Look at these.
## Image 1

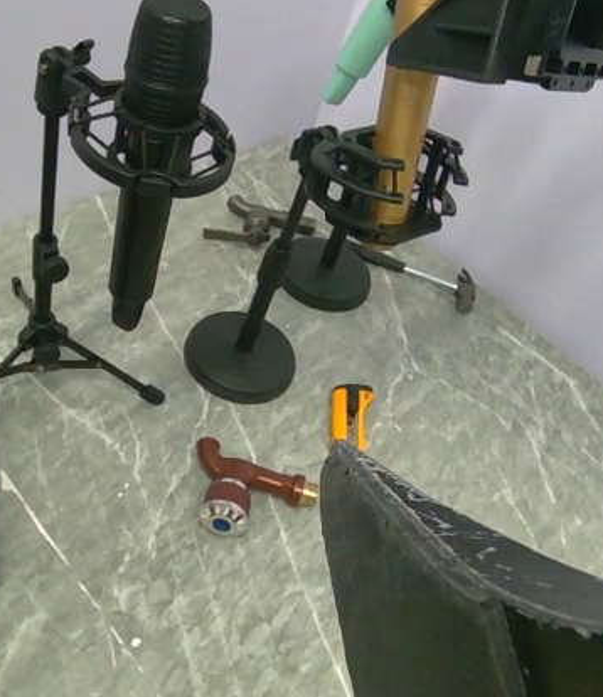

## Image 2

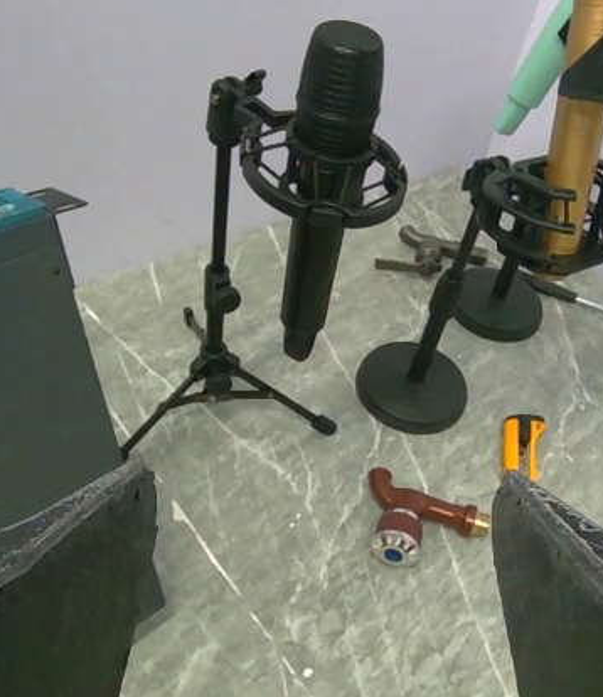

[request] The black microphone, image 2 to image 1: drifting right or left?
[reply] left
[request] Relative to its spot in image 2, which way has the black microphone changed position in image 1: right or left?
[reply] left
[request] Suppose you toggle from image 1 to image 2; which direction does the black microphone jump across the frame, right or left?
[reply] right
